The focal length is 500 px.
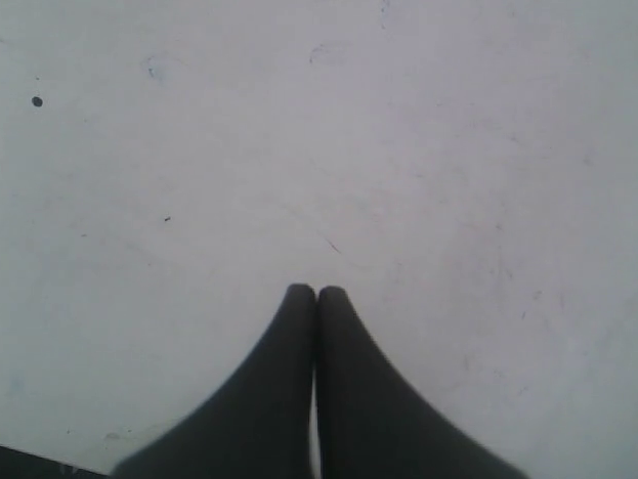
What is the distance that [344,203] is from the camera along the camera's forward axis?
0.248 meters

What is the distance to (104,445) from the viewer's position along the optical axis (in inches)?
11.06

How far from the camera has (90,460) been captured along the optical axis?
0.283 metres

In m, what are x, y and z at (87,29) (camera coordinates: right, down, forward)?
(-0.103, -0.094, 0.223)

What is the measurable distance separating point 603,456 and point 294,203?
8.86 inches

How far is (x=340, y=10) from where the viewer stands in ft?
0.738

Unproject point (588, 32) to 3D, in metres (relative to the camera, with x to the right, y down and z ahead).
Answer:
(0.122, -0.094, 0.227)

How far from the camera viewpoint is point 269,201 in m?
0.247

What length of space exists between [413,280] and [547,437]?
0.393ft

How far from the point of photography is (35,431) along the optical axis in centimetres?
27.7

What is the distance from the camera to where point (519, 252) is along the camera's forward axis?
257 mm

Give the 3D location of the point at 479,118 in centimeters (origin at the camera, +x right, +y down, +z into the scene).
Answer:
(7.6, -5.8, 23.8)

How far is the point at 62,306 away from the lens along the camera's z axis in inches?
10.21

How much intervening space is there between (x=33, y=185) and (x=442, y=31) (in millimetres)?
205

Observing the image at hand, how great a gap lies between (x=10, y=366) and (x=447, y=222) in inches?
9.29

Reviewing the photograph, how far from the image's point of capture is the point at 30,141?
23.7 centimetres

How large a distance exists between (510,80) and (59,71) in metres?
0.207

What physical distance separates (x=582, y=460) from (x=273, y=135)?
247 mm
